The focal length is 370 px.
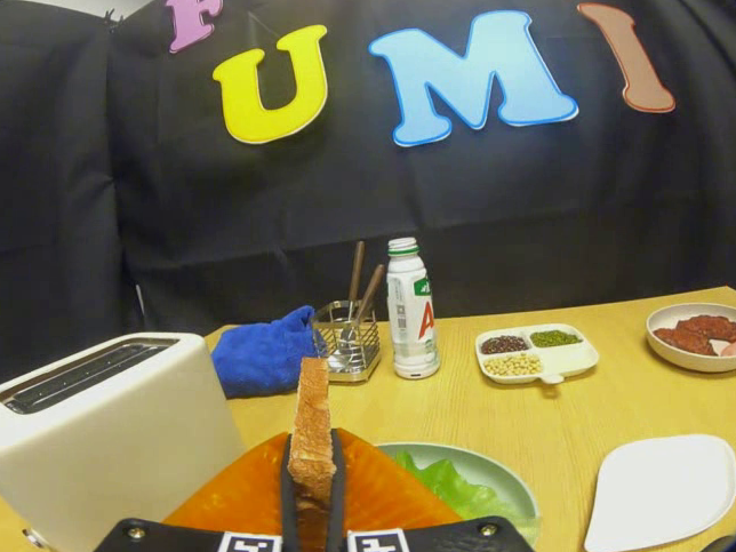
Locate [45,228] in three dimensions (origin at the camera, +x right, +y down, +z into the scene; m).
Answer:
(-0.810, -0.152, 0.684)

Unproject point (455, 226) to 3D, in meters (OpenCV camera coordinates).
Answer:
(0.161, -0.102, 0.668)

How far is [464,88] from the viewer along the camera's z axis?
0.600 metres

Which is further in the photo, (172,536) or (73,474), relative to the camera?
(73,474)

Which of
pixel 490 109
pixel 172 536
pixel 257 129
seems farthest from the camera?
pixel 257 129

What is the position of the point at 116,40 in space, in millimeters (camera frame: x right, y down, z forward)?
(-808, -950, 802)

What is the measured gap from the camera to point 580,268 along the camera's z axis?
62.7 cm

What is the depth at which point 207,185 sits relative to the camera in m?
0.792

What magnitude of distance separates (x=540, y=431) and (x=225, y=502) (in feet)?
1.116

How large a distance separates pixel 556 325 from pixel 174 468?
57.1 cm

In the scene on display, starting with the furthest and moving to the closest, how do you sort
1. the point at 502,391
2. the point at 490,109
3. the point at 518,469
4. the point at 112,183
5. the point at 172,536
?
the point at 112,183
the point at 490,109
the point at 502,391
the point at 518,469
the point at 172,536

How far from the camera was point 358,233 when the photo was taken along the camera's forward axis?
71.9 centimetres

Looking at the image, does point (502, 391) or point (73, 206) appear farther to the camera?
point (73, 206)

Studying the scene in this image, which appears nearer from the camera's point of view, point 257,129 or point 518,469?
point 518,469

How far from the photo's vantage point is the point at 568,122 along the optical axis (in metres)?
0.561

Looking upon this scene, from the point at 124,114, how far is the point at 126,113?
0.011m

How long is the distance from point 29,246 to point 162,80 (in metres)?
0.625

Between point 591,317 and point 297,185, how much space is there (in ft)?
2.096

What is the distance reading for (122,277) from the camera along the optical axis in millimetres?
931

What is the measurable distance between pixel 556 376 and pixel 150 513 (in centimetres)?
44.3

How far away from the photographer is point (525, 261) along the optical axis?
0.651 meters

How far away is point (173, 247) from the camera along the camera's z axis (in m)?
0.852

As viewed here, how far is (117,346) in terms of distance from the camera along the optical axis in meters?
0.250
